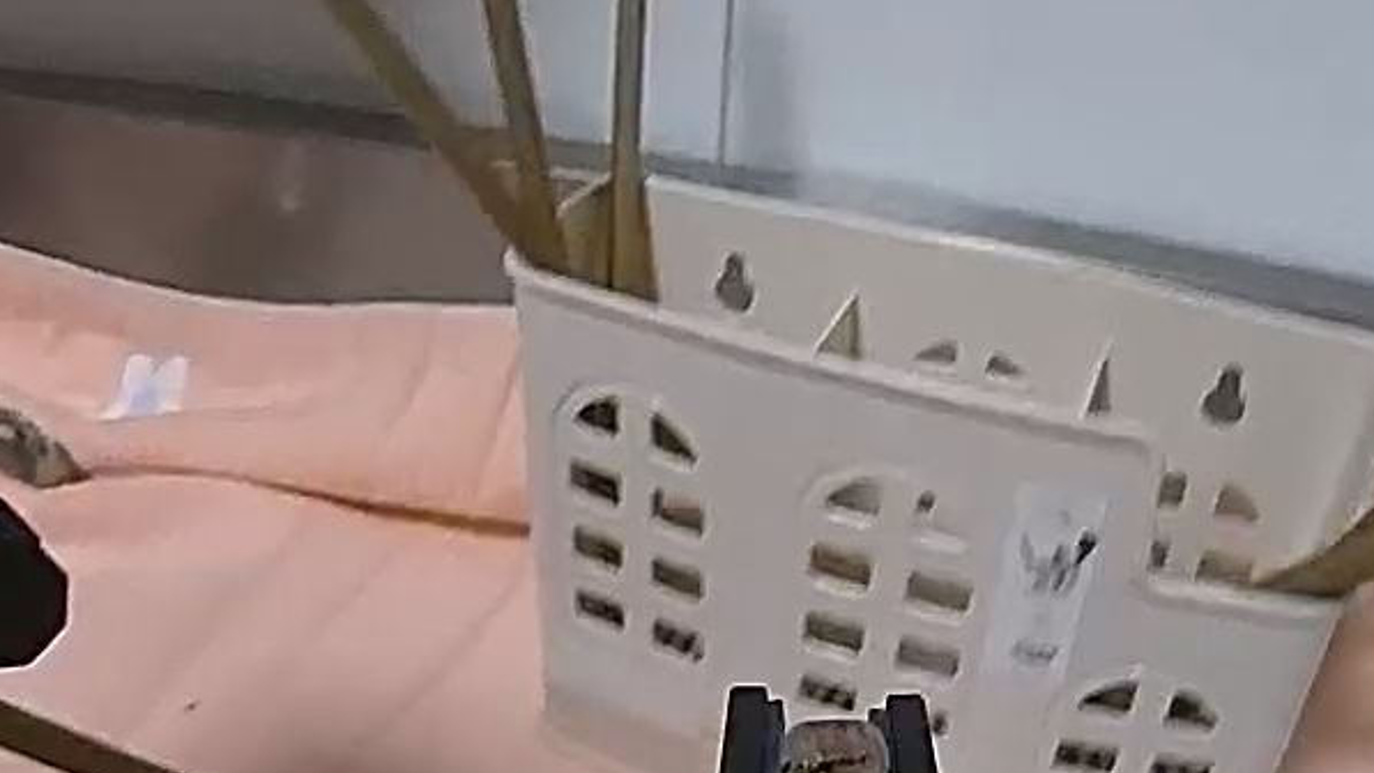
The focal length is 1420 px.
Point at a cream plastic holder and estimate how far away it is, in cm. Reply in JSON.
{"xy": [841, 470], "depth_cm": 28.8}
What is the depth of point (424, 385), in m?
0.431
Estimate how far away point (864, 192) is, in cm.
42.5
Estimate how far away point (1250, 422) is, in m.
0.318
